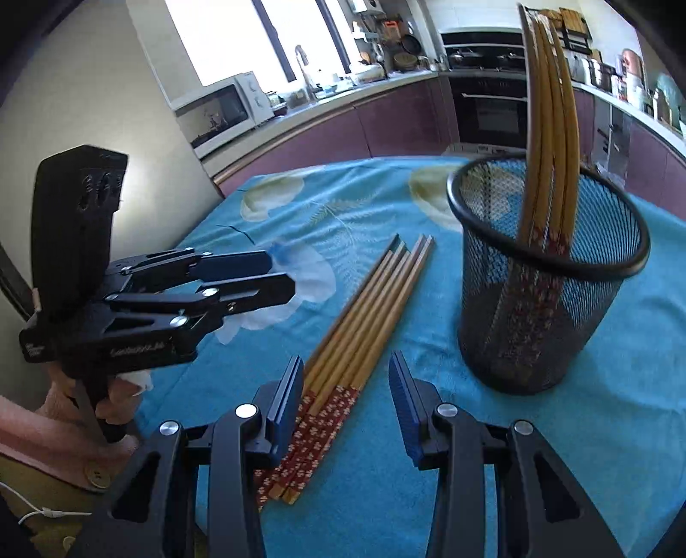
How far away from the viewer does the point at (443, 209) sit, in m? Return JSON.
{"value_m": 0.239}
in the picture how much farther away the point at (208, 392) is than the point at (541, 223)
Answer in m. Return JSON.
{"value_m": 0.084}
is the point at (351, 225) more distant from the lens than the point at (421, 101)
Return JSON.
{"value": false}
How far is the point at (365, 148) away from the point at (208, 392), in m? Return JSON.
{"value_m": 1.160}
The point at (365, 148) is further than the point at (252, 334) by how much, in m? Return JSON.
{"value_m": 0.842}
